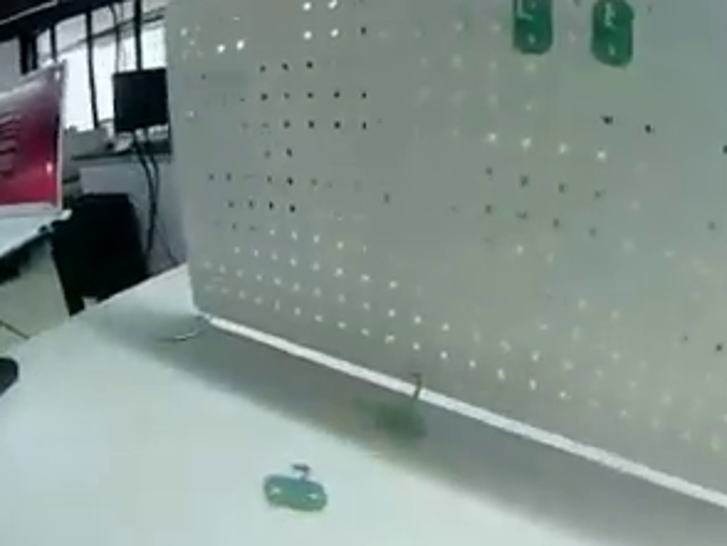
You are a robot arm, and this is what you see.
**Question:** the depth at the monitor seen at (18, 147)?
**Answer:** 71 cm

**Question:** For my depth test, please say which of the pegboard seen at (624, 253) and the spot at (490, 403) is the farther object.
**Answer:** the spot at (490, 403)

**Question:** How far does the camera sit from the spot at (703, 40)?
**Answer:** 24 cm

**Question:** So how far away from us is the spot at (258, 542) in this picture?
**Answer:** 30 cm

